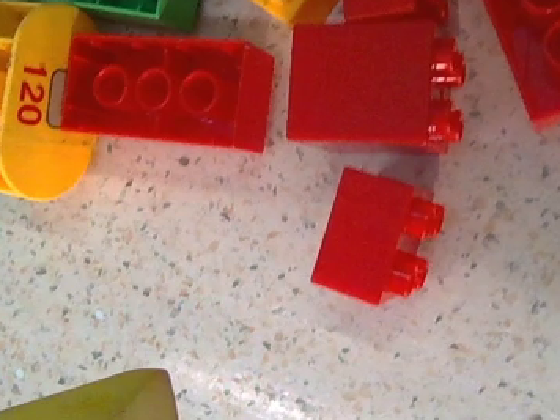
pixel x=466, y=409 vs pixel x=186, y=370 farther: pixel x=186, y=370
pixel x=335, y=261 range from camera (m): 0.159
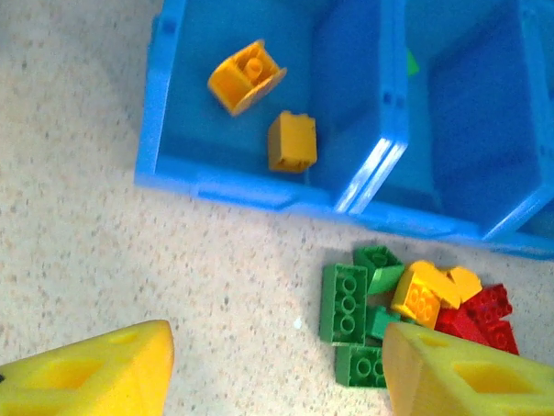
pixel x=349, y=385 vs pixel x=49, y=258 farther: pixel x=349, y=385
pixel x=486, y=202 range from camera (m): 0.320
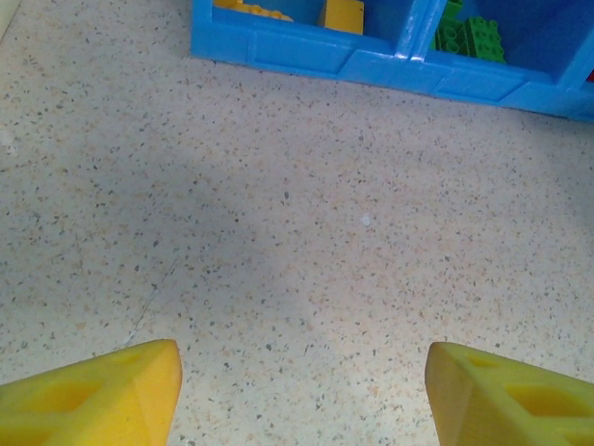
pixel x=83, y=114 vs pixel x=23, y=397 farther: pixel x=83, y=114
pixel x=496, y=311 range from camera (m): 0.291
